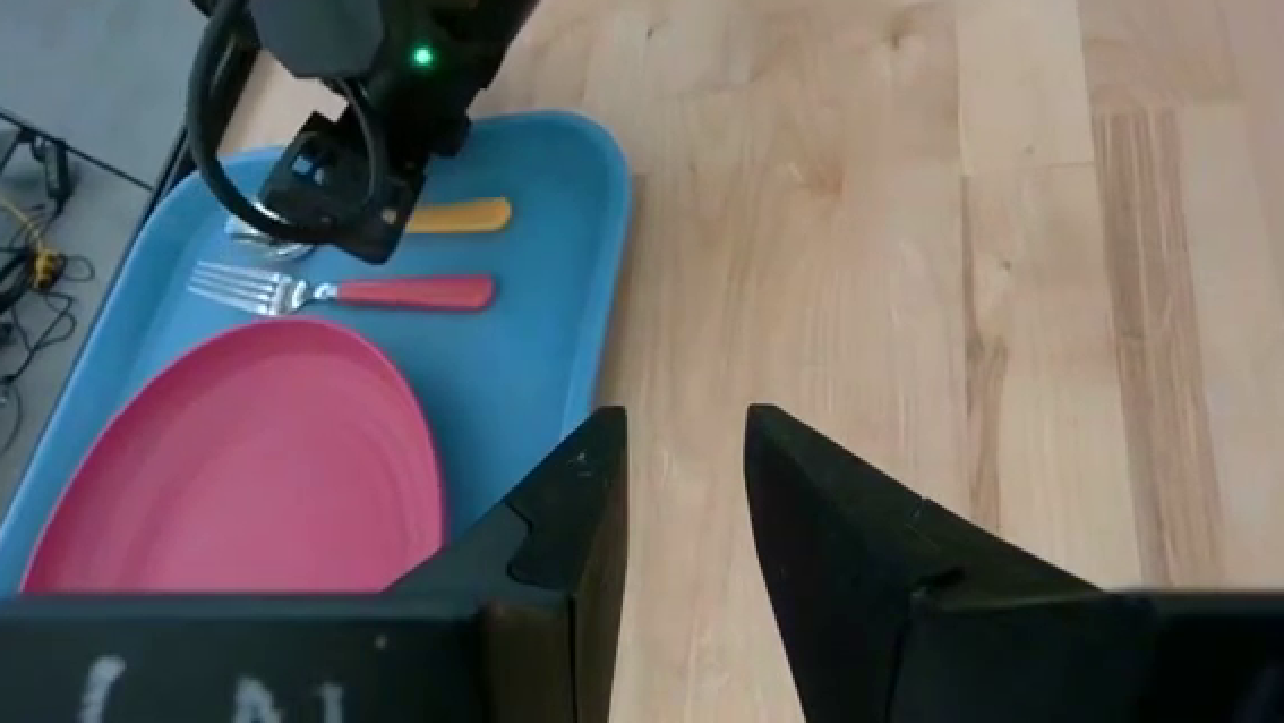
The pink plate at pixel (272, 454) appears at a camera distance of 37.4cm.
